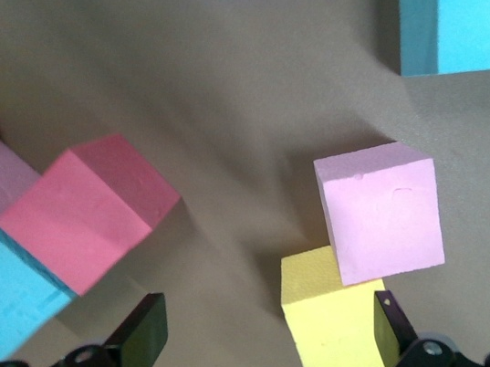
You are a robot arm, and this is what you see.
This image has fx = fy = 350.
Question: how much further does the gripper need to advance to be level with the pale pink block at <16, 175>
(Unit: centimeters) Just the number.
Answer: 6.6

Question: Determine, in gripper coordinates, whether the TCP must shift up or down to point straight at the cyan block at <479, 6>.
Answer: up

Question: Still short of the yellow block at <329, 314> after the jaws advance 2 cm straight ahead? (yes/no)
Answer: yes

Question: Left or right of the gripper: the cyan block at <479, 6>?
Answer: right

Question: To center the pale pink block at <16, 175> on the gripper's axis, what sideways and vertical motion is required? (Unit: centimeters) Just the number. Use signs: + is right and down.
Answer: -16.5, -4.8

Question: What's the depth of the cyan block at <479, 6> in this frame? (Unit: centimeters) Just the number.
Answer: 16.7

